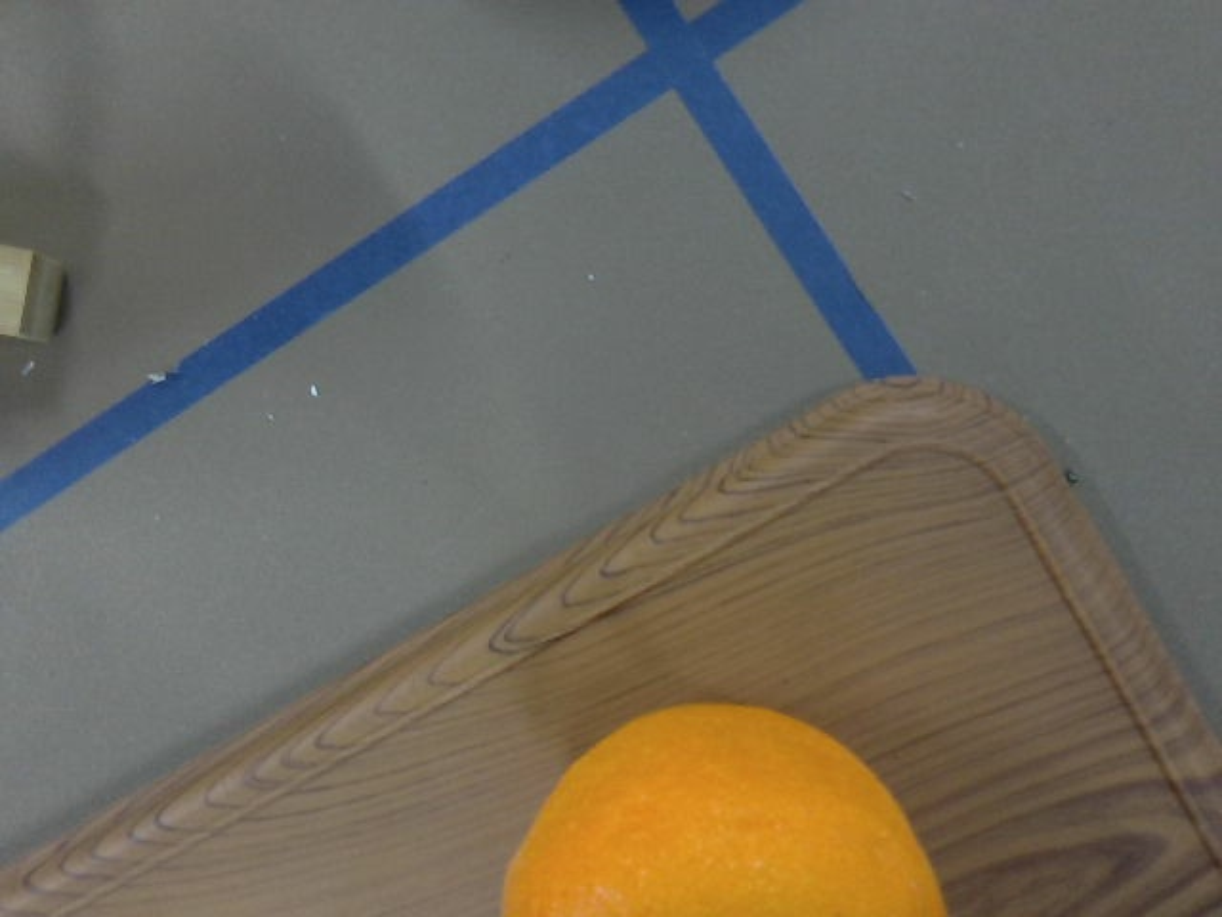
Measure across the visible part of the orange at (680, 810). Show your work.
Actual span ≈ 6.1 cm
Edges: (541, 810), (904, 810)
Apparent span = 904 - 541 = 363 px
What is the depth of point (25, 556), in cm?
20.1
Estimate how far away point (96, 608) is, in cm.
20.0
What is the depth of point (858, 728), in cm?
17.5
